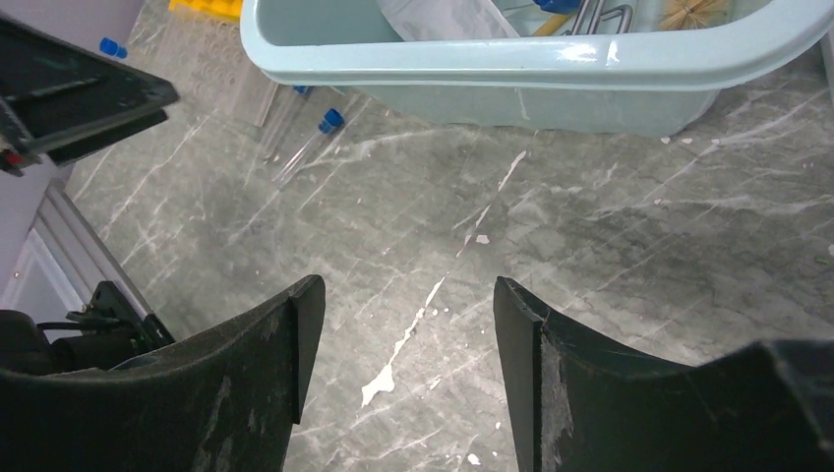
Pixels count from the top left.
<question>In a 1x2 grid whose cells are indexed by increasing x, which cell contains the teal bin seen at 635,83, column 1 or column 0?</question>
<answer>column 1</answer>
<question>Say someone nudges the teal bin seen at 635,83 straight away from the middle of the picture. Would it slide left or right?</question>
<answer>right</answer>
